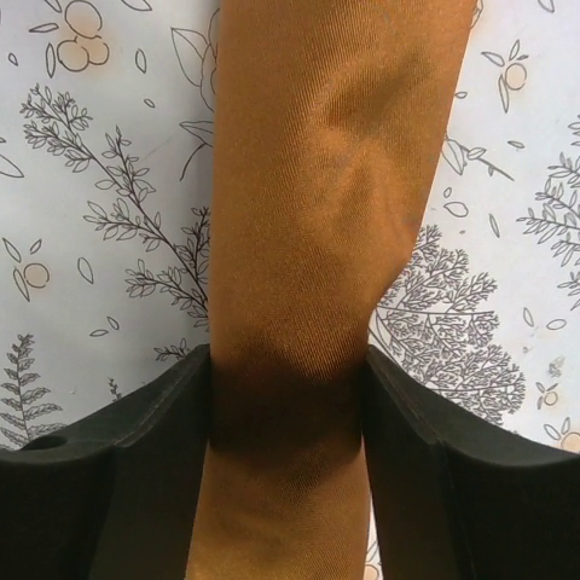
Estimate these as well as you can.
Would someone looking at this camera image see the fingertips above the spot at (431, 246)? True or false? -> False.
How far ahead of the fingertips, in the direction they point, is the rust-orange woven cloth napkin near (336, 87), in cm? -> Around 2.7 cm to go.
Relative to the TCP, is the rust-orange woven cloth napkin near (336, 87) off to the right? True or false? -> true
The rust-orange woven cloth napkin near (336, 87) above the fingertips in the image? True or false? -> True.
